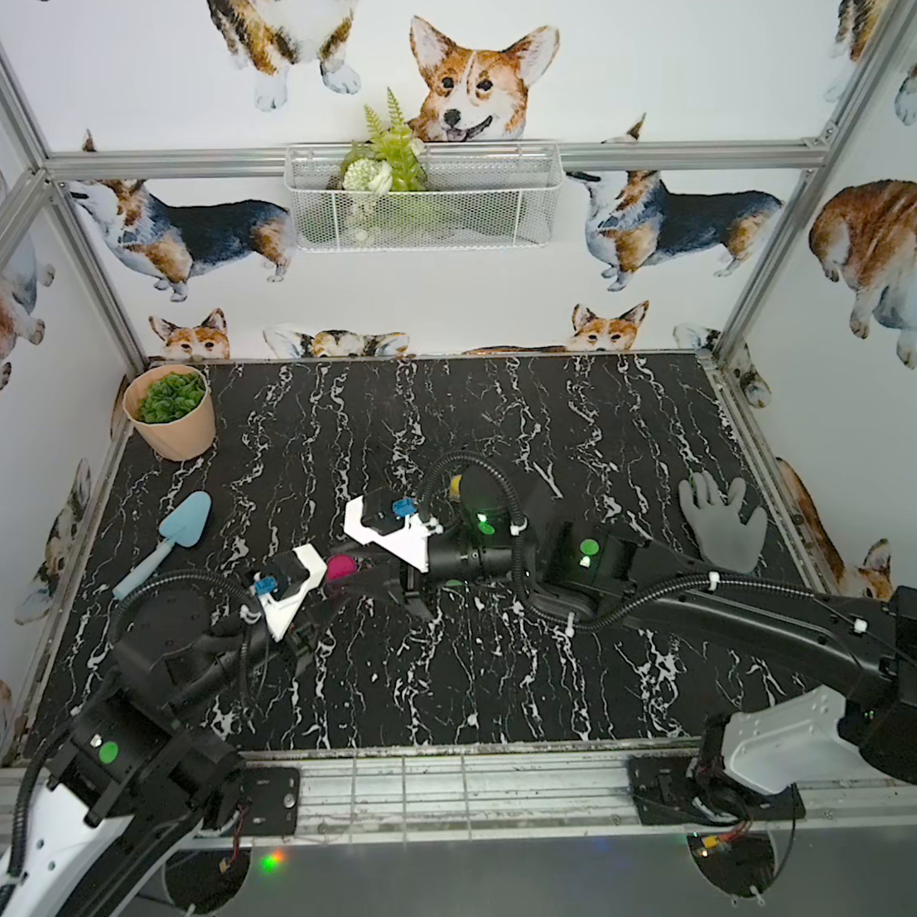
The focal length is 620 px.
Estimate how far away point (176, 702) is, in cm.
53.4
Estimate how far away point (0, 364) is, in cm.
84.0
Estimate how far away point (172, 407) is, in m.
1.013
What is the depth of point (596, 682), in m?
0.842
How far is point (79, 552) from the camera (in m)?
1.027
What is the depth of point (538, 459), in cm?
108.5
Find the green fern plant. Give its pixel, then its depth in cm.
(388, 161), 83.9 cm
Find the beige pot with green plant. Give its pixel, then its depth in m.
(169, 408), 1.012 m
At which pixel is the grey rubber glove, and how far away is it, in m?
(721, 529), 0.979 m
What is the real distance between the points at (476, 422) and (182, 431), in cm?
51.1
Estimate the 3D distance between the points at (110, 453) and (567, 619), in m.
0.949
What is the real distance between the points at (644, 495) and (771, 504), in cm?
21.8
